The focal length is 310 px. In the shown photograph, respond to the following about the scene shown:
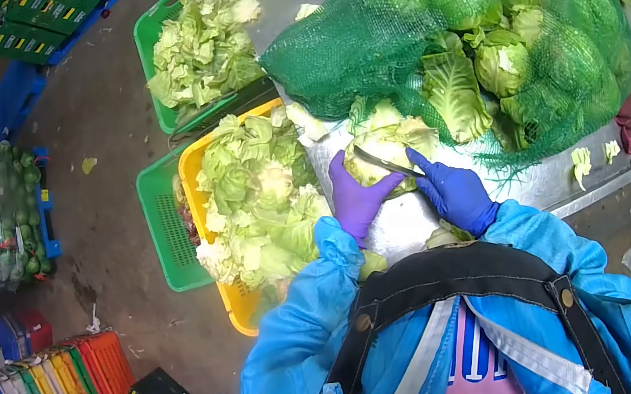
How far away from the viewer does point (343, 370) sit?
0.213 m

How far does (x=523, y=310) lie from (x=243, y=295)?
0.787 meters

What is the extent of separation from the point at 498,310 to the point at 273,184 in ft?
1.744

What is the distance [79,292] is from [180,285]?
46.88 inches

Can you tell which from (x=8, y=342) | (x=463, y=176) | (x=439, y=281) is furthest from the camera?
(x=8, y=342)

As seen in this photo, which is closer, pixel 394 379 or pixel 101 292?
pixel 394 379

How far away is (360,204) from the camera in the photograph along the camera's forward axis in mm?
432

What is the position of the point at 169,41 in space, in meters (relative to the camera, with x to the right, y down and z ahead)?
(-0.435, -0.512, 0.829)

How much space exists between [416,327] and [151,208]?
1.224 metres

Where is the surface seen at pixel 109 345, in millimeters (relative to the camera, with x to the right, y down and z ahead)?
(-1278, 900, 1484)

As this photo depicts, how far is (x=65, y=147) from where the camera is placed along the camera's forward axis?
1.588 m

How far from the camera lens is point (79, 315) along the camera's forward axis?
1644 mm

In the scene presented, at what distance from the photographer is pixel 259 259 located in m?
0.691

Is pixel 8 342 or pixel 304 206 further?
pixel 8 342

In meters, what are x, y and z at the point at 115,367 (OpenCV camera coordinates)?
(-1.250, 1.042, 1.458)

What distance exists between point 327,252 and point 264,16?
50.9 cm

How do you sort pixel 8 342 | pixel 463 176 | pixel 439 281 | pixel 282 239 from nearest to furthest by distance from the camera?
pixel 439 281 < pixel 463 176 < pixel 282 239 < pixel 8 342

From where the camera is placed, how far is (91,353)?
1.330 meters

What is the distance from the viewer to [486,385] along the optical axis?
0.169 m

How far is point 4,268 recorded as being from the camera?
3.961 ft

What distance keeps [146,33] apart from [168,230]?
2.679ft

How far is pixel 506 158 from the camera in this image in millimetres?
417

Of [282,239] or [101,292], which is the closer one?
[282,239]
